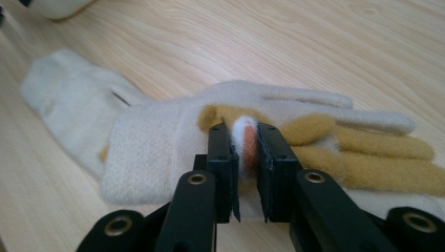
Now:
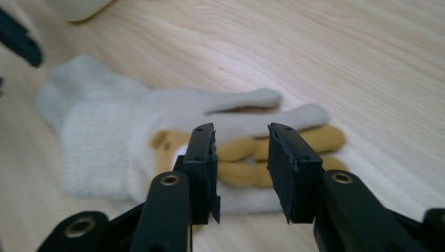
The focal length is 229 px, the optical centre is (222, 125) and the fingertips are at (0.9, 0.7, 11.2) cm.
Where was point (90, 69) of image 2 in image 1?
[71, 61]
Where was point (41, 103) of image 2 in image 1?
[25, 90]
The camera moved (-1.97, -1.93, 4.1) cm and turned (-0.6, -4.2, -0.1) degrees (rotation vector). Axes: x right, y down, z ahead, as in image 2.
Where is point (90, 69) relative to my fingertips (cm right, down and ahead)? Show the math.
Same point in image 1: (71, 61)
Lens distortion: small
Without the rotation = (71, 61) rotated by (0.6, 4.2, 0.1) degrees = (94, 61)
Disparity in y = 61 − 69 = -8 px, too small to triangulate
Estimated depth ≈ 22.2 cm
Right of the camera = (x − centre x) × depth / focal length = (90 − 222) × 22.2 / 229 = -12.8 cm
Down from the camera = (y − centre y) × depth / focal length = (69 − 125) × 22.2 / 229 = -5.4 cm
From the fingertips = (right, down, depth) − fingertips = (-12.8, -5.4, 22.2) − (0.9, 0.7, 11.2) = (-13.7, -6.1, 11.0) cm
Between the fingers? no
